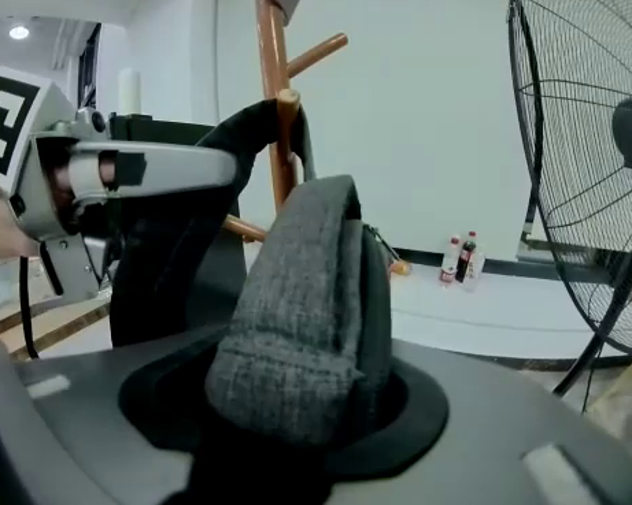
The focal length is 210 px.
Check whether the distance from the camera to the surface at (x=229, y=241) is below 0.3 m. No
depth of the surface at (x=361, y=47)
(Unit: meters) 0.686 m
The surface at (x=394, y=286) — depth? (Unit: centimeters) 93.1 cm
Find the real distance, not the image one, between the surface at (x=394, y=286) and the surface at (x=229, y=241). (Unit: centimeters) 72.7 cm
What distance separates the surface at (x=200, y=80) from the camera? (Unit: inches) 35.5 in
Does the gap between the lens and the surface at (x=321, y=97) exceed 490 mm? Yes
